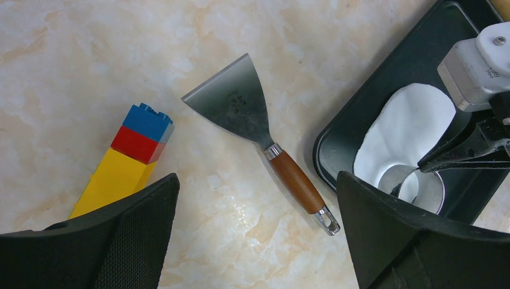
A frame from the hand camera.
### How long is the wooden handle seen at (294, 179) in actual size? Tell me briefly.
Roughly 7.6 centimetres at its longest.

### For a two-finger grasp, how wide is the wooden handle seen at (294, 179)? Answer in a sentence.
My estimate is 2.4 centimetres.

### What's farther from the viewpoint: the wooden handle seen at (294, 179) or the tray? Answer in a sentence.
That's the tray.

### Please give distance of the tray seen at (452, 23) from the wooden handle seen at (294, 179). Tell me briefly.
Just about 32.7 centimetres.

